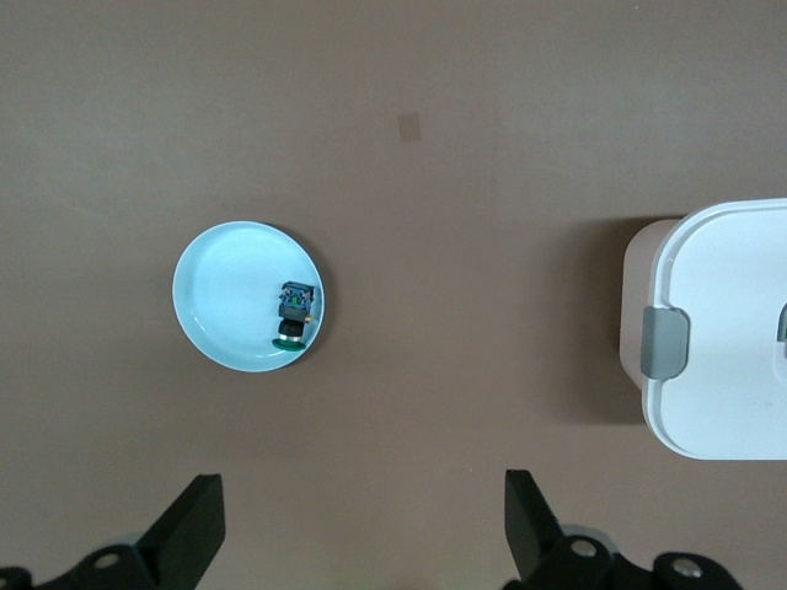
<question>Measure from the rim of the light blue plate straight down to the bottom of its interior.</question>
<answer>0.6 inches</answer>
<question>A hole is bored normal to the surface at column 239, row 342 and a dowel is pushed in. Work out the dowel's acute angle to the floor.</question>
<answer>87°</answer>
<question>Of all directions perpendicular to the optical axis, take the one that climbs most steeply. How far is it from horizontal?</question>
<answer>12°</answer>
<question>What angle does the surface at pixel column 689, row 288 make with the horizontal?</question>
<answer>1°</answer>
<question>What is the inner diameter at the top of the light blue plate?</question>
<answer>6.8 inches</answer>
